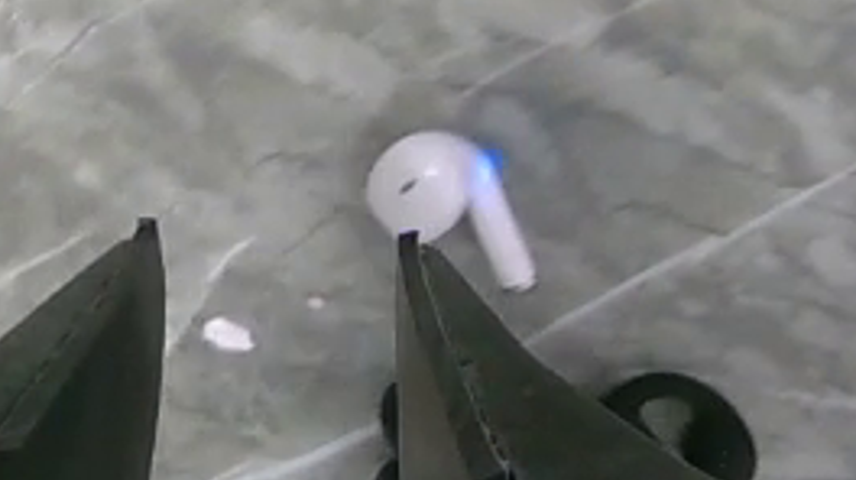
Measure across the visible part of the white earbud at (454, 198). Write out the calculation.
Physical size ≈ 2.5 cm
Edges: (377, 161), (520, 230)
Apparent size = sqrt((520 - 377)^2 + (230 - 161)^2) = 159 px
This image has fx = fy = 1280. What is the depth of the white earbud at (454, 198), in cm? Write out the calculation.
Depth = focal length * physical size / apparent size = 1280 * 2.5 / 159 = 20.1 cm
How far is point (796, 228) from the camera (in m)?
0.203
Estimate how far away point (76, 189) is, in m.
0.204
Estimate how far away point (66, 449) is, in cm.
10.3
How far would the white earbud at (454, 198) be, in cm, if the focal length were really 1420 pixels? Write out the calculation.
Depth = focal length * physical size / apparent size = 1420 * 2.5 / 159 = 22.3 cm
